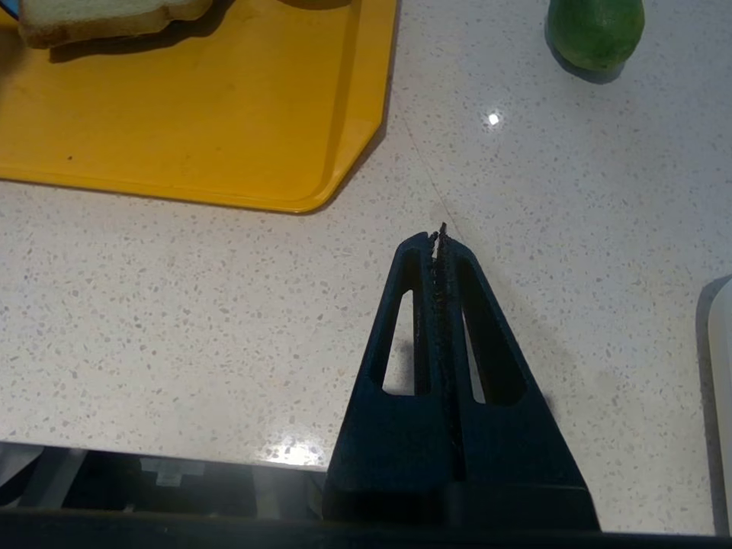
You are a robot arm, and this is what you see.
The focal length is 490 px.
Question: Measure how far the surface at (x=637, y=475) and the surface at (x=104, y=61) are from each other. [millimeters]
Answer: 478 millimeters

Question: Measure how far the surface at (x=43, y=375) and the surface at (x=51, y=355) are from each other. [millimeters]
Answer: 13 millimeters

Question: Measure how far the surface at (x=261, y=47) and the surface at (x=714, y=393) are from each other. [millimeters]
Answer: 406 millimeters

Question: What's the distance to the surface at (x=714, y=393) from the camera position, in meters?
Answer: 0.300 meters

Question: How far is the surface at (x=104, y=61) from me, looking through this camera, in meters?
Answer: 0.383 meters

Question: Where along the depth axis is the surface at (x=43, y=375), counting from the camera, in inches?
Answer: 12.5 inches

